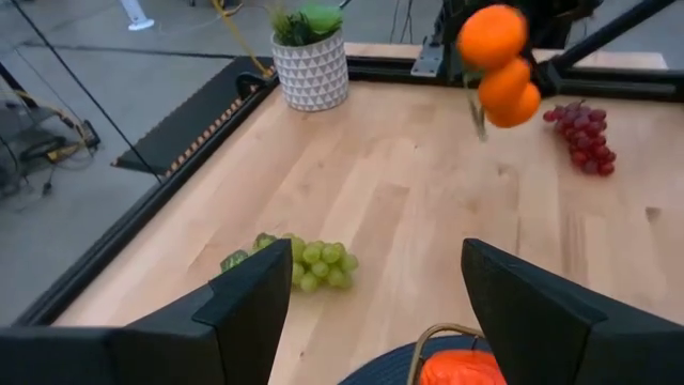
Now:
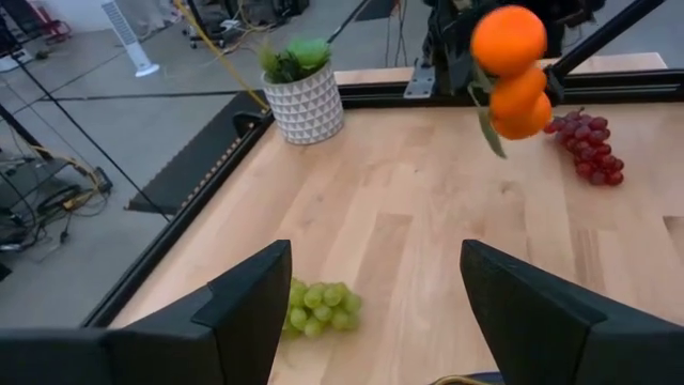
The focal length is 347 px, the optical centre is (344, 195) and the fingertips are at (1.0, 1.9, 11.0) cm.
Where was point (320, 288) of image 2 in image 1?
[318, 245]
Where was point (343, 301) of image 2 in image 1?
[340, 259]
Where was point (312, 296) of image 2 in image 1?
[311, 252]
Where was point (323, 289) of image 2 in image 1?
[321, 246]
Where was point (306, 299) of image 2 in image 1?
[305, 255]
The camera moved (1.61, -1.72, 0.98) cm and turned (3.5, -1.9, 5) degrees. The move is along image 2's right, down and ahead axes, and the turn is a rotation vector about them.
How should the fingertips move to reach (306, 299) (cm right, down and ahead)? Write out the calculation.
Match in image 1: (305, 255)
Lens distortion: small
With the camera's turn undone = (305, 255) rotated by (-3.5, 1.9, -5) degrees = (323, 280)
Shift in y = 280 − 299 = -19 px
Pixels from centre = 280 − 195 = 85 px
Depth = (focal length × move down − pixels from centre × move ahead) / shift = (347 × (-1.72) − 85 × 0.98) / (-19) = (-596.84 − 83.3) / (-19) = -680.14 / (-19) = 35.8 cm
Right of the camera = (x − centre x) × depth / focal length = (306 − 344) × 35.8 / 347 = -3.9 cm
Down from the camera = (y − centre y) × depth / focal length = (299 − 195) × 35.8 / 347 = 10.7 cm
From the fingertips = (right, down, depth) − fingertips = (-3.9, 10.7, 35.8) − (1.0, 1.9, 11.0) = (-4.9, 8.8, 24.8) cm
Is that point where the fingertips would close? no
